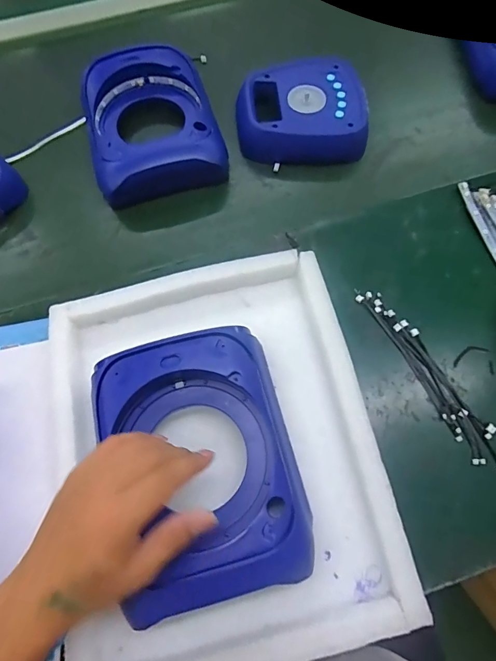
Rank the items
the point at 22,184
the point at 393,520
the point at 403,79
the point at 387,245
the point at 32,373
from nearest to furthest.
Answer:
the point at 393,520, the point at 32,373, the point at 387,245, the point at 22,184, the point at 403,79

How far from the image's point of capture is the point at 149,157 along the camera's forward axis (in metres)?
0.51

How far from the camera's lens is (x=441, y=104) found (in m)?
0.62

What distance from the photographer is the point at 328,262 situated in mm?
487

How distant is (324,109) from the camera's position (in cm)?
55.1

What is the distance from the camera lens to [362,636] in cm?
31.4

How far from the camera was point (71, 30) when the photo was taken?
0.72 meters

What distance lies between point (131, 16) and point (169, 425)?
28.98 inches

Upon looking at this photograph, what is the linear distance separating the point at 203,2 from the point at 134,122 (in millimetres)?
281

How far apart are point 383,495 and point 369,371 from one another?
0.13 m

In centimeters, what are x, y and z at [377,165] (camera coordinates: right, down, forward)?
(18.1, -23.0, 56.3)

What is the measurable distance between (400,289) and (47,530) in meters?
0.42

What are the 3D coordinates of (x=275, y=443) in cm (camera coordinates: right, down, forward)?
(2.4, 10.0, 35.5)

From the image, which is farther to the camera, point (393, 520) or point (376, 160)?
point (376, 160)

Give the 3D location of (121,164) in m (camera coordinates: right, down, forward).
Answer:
(-0.160, -0.210, 0.509)

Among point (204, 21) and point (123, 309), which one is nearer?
point (123, 309)

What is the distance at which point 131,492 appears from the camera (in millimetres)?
270

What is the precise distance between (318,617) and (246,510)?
10.4cm

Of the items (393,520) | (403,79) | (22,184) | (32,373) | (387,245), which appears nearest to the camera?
(393,520)

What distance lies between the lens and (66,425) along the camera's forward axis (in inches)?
15.27

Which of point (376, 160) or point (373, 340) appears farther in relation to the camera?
point (376, 160)

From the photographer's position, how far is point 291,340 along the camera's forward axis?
0.43 meters

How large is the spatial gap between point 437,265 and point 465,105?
322 mm
